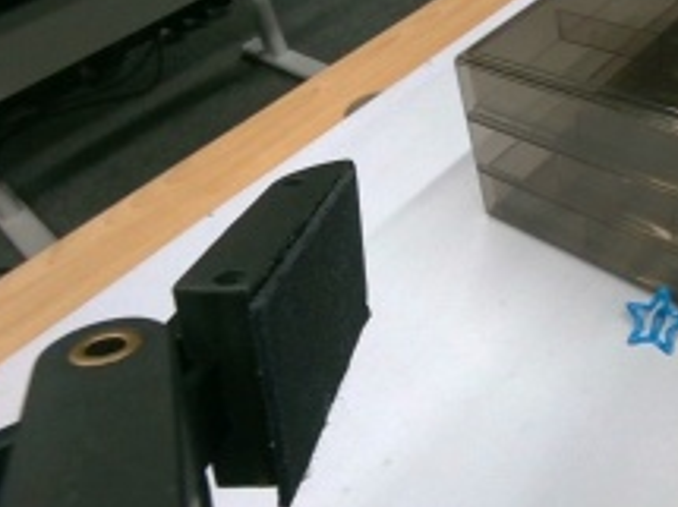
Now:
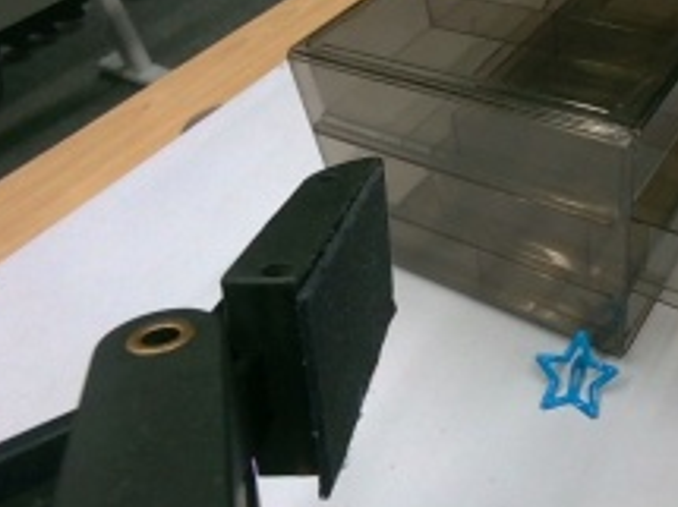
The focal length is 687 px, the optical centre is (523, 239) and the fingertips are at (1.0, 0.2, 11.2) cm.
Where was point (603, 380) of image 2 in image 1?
out of view
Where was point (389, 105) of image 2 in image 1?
[523, 101]
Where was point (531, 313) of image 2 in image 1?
[625, 271]
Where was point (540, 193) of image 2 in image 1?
[640, 176]
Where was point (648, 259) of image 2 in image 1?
out of view
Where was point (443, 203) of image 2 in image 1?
[562, 179]
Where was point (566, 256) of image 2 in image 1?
[657, 227]
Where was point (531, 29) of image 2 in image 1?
[642, 45]
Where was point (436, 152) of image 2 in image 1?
[561, 139]
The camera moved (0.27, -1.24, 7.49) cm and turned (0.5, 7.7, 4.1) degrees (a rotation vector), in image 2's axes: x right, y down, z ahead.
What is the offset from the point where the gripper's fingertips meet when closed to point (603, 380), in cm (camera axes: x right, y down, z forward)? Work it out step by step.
Same point in image 1: out of view, so can't triangulate
Depth by eye ≈ 25.3 cm
Right of the camera = (x - centre x) × depth / focal length = (603 - 523) × 25.3 / 687 = 2.9 cm
Down from the camera = (y - centre y) × depth / focal length = (380 - 239) × 25.3 / 687 = 5.2 cm
From the fingertips = (right, down, depth) - fingertips = (2.9, 5.2, 25.3) - (1.0, 0.2, 11.2) = (1.9, 5.0, 14.1) cm
Is that point where the fingertips would close? no
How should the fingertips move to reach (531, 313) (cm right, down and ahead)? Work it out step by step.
Same point in image 1: (625, 271)
Lens distortion: small
Corrected for the turn = (625, 271) rotated by (-0.5, -7.7, -4.1) degrees = (534, 273)
Shift in y = 273 - 313 = -40 px
Pixels from centre = 273 - 239 = 34 px
Depth = (focal length × move down - pixels from centre × move ahead) / shift = (687 × (-1.24) - 34 × 7.49) / (-40) = (-851.88 - 254.66) / (-40) = -1106.54 / (-40) = 27.7 cm
Right of the camera = (x - centre x) × depth / focal length = (531 - 523) × 27.7 / 687 = 0.3 cm
Down from the camera = (y - centre y) × depth / focal length = (313 - 239) × 27.7 / 687 = 3.0 cm
From the fingertips = (right, down, depth) - fingertips = (0.3, 3.0, 27.7) - (1.0, 0.2, 11.2) = (-0.7, 2.8, 16.5) cm
Is that point where the fingertips would close? no
